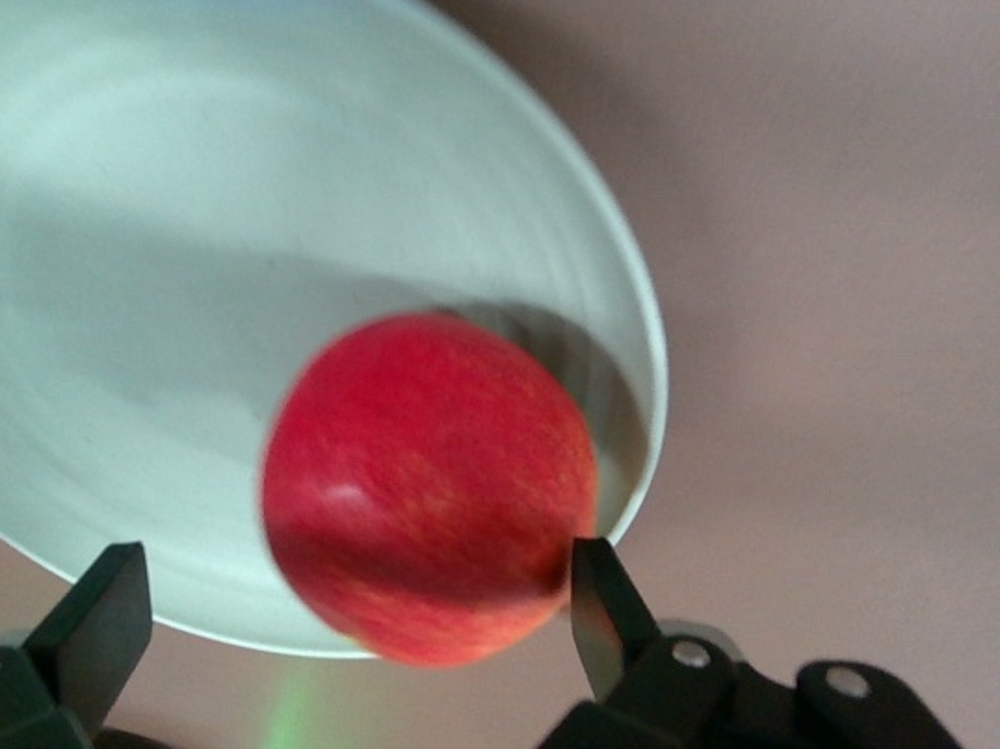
the red fruit at pixel (428, 489) span across: 64 millimetres
